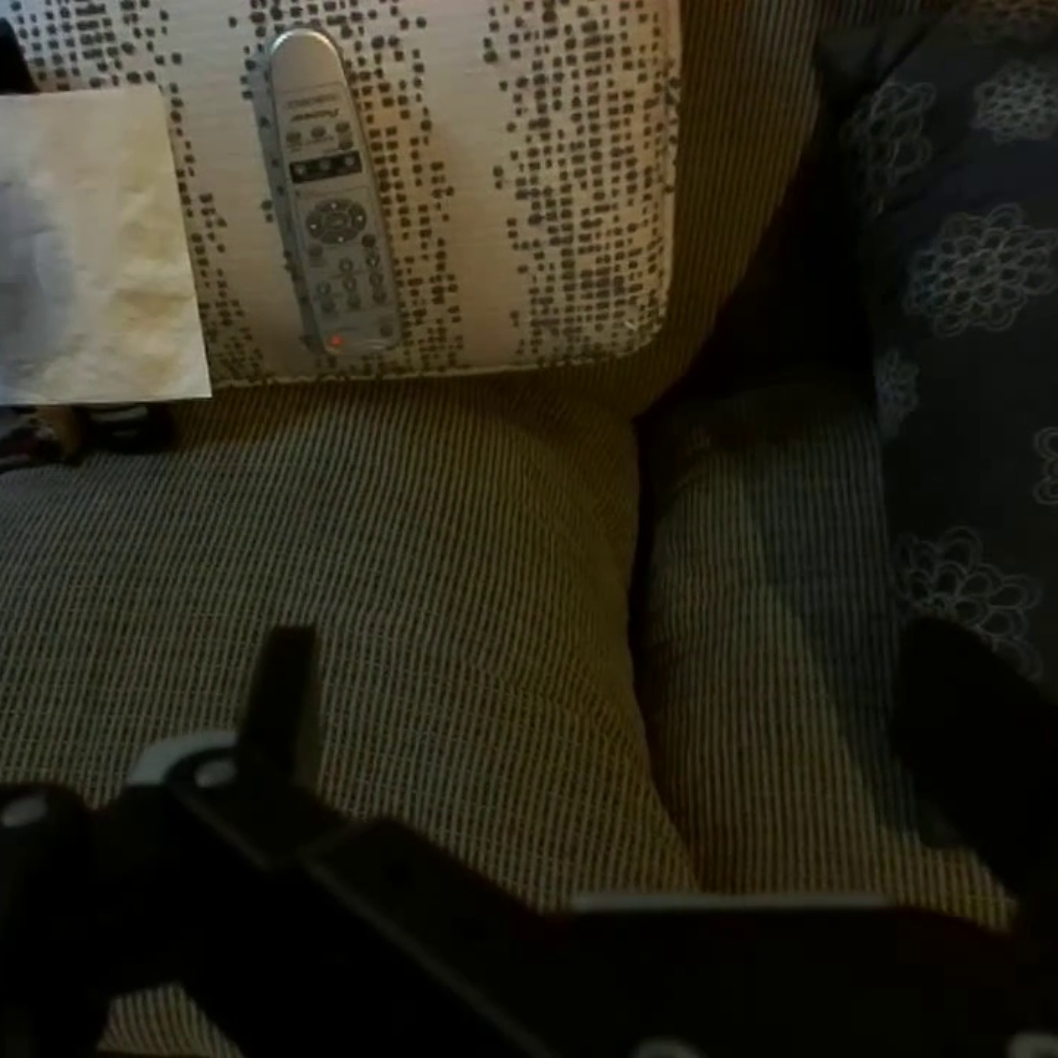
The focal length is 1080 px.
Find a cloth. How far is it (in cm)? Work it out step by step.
Location: (9, 196)
Opposite edges: (6, 96), (21, 404)
Size in the image = √((21 - 6)² + (404 - 96)²) = 308 px
Actual size ≈ 16.7 cm
Depth = focal length × actual size / size in the image = 1080 × 16.7 / 308 = 58.6 cm
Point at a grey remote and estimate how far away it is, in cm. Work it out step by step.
Location: (335, 237)
Opposite edges: (287, 202), (376, 183)
Size in the image = √((376 - 287)² + (202 - 183)²) = 91 px
Actual size ≈ 4.5 cm
Depth = focal length × actual size / size in the image = 1080 × 4.5 / 91 = 53.4 cm
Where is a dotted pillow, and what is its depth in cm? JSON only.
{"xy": [517, 90], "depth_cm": 53.2}
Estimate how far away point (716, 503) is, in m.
0.707
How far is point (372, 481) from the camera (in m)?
0.613
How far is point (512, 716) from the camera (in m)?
0.527
